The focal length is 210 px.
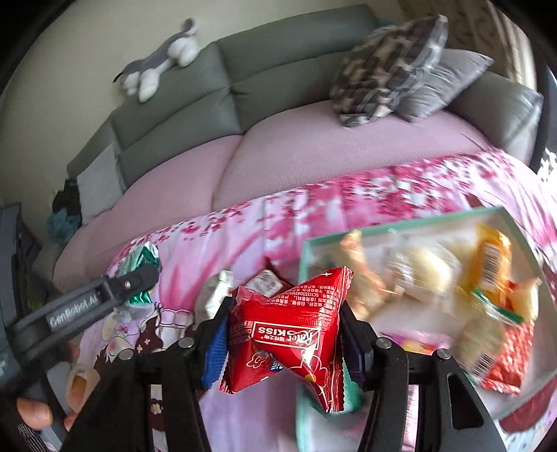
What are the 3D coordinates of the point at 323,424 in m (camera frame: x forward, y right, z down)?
(0.138, 0.036, 0.160)

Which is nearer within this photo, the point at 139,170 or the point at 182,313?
the point at 182,313

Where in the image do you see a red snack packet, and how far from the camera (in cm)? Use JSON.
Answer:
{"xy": [288, 330], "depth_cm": 8.1}

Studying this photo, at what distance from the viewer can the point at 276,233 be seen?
12.26 inches

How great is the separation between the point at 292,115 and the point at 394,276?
26.48 inches

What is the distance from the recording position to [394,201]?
275 mm

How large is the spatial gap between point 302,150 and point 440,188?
0.973 ft

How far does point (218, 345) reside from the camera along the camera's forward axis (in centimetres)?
8.0

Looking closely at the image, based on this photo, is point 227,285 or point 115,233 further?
point 115,233

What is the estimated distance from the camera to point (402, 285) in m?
0.165

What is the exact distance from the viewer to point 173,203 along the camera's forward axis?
540 millimetres

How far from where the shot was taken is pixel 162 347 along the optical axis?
0.246 meters

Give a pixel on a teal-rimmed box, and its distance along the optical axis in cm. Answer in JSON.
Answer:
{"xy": [400, 229], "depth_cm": 22.2}

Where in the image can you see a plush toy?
(156, 66)

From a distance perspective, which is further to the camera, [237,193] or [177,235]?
[237,193]

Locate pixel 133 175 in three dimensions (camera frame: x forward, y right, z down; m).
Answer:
(0.937, -0.833, -0.392)

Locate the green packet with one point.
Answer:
(142, 257)

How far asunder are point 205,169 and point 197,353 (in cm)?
66.3

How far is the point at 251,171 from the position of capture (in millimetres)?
467

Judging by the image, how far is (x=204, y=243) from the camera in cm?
35.2

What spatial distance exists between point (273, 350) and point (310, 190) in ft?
1.032
